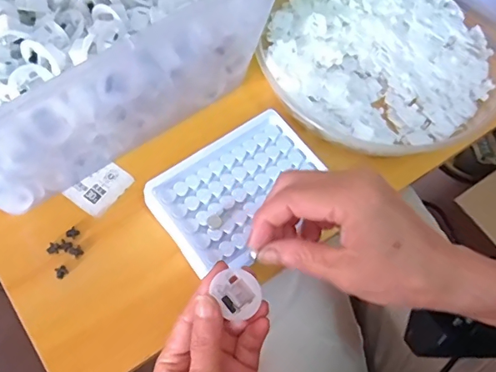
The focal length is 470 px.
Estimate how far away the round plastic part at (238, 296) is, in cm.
29.6
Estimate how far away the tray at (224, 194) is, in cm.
37.9
